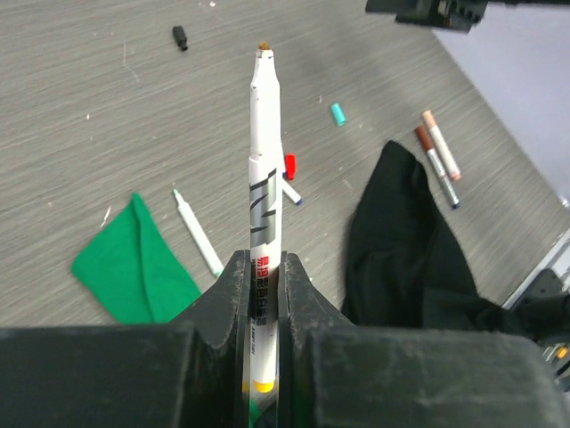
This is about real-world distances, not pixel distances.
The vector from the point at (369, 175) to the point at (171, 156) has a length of 10.8 inches.
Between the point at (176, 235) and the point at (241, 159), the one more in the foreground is the point at (176, 235).
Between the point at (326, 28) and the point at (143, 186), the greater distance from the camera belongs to the point at (326, 28).
